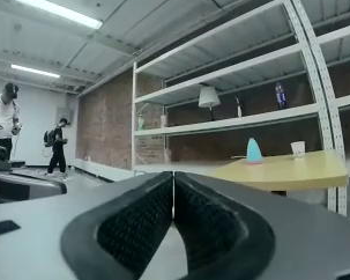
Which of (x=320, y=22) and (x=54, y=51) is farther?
(x=54, y=51)

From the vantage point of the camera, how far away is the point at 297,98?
1440 mm

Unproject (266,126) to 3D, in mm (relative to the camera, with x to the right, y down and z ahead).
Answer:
(925, -97, 1683)

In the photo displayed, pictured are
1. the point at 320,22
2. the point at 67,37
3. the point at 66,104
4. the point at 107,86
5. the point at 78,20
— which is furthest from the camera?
the point at 66,104

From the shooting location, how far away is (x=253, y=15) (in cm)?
105.5

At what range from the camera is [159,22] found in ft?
8.020

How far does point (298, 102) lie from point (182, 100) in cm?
135.4

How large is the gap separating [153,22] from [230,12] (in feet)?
4.380

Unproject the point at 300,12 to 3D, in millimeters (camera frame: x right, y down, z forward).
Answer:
(881, -797, 812)

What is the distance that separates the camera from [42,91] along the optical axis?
189.50 inches

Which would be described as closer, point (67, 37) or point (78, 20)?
point (78, 20)

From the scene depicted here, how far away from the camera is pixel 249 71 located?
1337 mm

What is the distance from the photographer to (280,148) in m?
1.608

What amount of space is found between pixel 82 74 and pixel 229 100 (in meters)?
4.195

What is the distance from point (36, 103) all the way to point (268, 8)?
640.0 cm

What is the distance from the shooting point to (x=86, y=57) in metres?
3.501

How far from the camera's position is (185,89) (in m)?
1.703

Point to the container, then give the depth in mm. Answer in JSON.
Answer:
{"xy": [254, 150], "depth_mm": 935}
